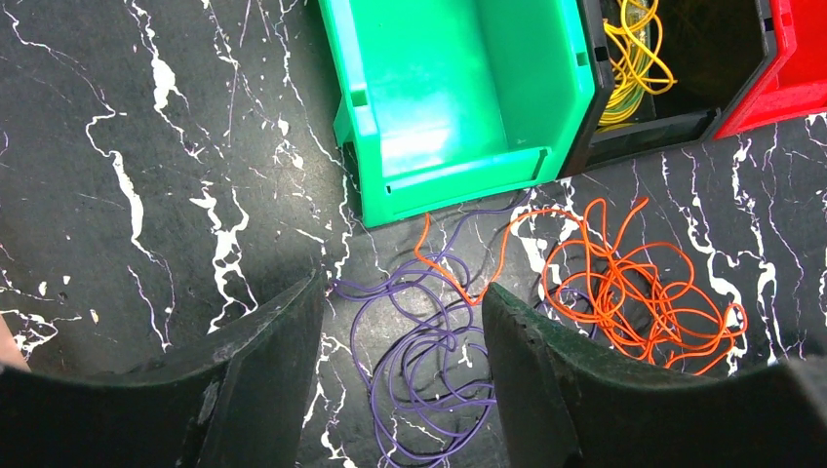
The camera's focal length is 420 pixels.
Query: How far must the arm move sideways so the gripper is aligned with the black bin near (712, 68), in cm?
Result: My estimate is 19.3 centimetres to the right.
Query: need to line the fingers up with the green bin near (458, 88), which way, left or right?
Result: From what I can see, right.
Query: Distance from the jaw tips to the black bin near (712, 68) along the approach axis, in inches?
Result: Something like 6.5 inches.
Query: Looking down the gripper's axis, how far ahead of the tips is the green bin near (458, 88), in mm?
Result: Looks like 164 millimetres.
